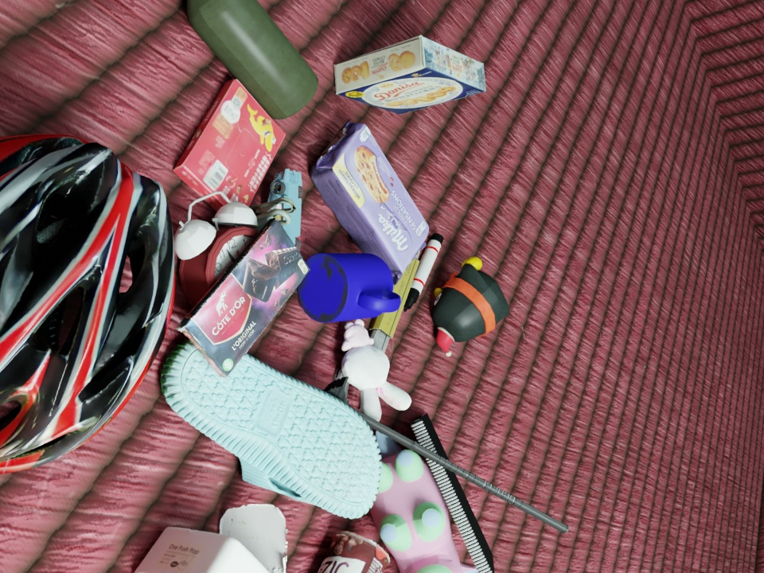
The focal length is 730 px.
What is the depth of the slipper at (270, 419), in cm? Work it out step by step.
Edges: (161, 376), (379, 481)
Real size across the view ≈ 25.3 cm
Apparent size = sqrt((379 - 161)^2 + (481 - 376)^2) = 242 px
Distance = focal length * real size / apparent size = 730 * 25.3 / 242 = 76.3 cm
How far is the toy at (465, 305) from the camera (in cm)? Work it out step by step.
Edges: (436, 341), (504, 296)
Real size across the view ≈ 11.8 cm
Apparent size = sqrt((504 - 436)^2 + (341 - 296)^2) = 82 px
Distance = focal length * real size / apparent size = 730 * 11.8 / 82 = 105.0 cm
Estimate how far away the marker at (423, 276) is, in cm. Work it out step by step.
Edges: (438, 233), (405, 310)
Real size across the view ≈ 12.0 cm
Apparent size = sqrt((438 - 405)^2 + (310 - 233)^2) = 84 px
Distance = focal length * real size / apparent size = 730 * 12.0 / 84 = 104.3 cm
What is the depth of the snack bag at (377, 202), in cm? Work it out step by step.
Edges: (332, 141), (408, 265)
Real size across the view ≈ 18.5 cm
Apparent size = sqrt((408 - 332)^2 + (265 - 141)^2) = 145 px
Distance = focal length * real size / apparent size = 730 * 18.5 / 145 = 93.1 cm
